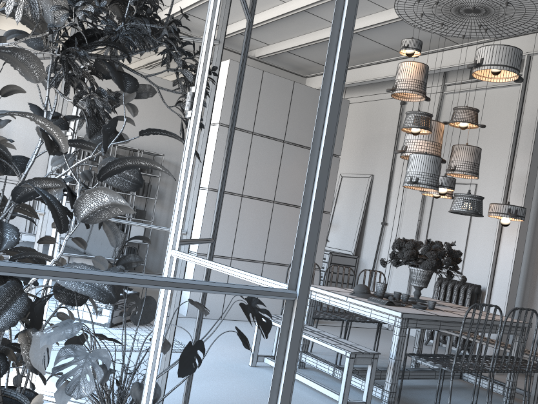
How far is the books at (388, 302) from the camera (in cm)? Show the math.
Edges: (367, 298), (404, 307)
Actual size ≈ 32.3 cm
Size in the image = √((404 - 367)² + (307 - 298)²) = 38 px
Focal length ≈ 570 px
Depth = focal length × actual size / size in the image = 570 × 32.3 / 38 = 484.5 cm
